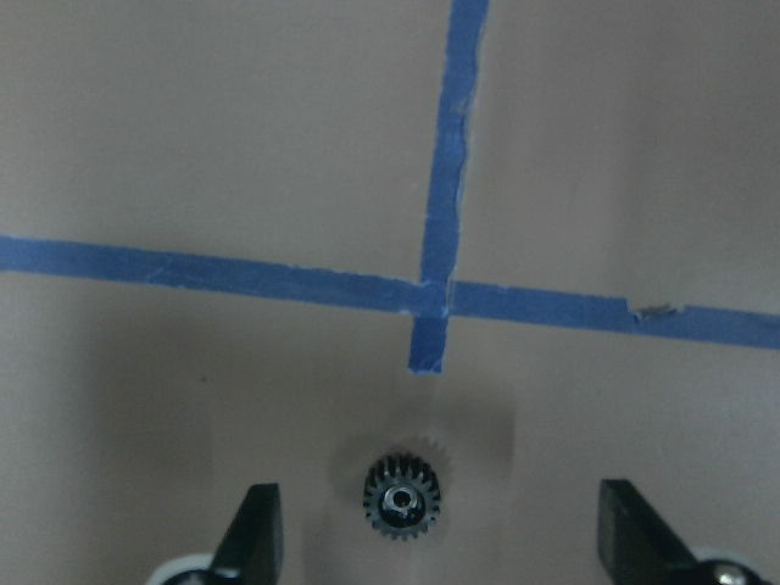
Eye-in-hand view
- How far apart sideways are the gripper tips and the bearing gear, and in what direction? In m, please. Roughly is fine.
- Left 0.01 metres.
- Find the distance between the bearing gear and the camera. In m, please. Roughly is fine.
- About 0.16 metres.
